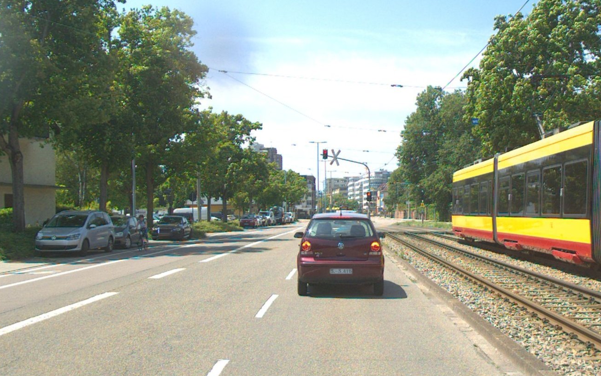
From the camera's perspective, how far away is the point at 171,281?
16393mm

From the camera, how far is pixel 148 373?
7152mm

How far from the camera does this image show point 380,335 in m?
9.15

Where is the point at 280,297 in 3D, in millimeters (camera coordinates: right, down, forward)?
(-349, 1883, 13453)

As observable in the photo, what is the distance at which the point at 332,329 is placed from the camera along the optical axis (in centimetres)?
969

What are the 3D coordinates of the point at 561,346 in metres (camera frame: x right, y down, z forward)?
(2.94, 1.70, 8.18)

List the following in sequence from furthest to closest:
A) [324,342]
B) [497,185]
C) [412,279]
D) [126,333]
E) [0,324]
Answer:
[497,185] → [412,279] → [0,324] → [126,333] → [324,342]

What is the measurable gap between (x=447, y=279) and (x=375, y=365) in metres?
9.61

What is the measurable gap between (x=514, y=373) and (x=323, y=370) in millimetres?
1860

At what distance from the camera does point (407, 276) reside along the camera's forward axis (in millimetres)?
17576

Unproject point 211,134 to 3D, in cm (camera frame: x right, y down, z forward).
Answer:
(-616, -358, 5261)

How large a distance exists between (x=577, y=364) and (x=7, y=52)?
26738mm

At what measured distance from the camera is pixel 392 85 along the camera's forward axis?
2661 cm

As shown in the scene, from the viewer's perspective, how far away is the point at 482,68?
5262 centimetres

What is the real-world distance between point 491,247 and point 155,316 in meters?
21.7

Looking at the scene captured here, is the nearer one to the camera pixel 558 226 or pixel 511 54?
pixel 558 226

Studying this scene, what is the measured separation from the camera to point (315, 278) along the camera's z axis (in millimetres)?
13028

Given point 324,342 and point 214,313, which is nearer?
point 324,342

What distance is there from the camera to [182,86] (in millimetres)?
43573

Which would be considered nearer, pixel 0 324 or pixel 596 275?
pixel 0 324

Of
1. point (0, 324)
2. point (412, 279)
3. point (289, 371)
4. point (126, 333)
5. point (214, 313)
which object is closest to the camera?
point (289, 371)

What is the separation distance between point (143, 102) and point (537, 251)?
2592 centimetres

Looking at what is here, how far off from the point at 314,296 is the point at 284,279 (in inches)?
132
